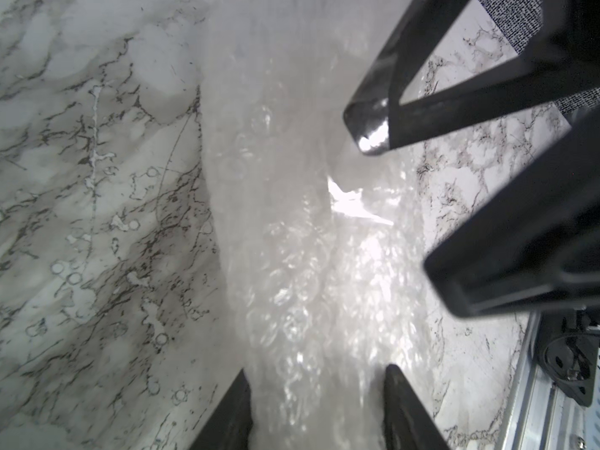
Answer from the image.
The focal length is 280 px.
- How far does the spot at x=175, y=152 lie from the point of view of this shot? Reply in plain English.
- The spot at x=175, y=152 lies at roughly 15.3 centimeters from the camera.
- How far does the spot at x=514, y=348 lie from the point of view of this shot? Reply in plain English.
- The spot at x=514, y=348 lies at roughly 23.7 centimeters from the camera.
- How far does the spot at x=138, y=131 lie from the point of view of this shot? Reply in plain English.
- The spot at x=138, y=131 lies at roughly 14.7 centimeters from the camera.
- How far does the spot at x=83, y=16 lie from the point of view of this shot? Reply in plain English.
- The spot at x=83, y=16 lies at roughly 14.7 centimeters from the camera.
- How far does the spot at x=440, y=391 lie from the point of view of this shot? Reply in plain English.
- The spot at x=440, y=391 lies at roughly 19.3 centimeters from the camera.
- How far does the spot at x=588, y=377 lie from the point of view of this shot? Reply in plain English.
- The spot at x=588, y=377 lies at roughly 24.8 centimeters from the camera.
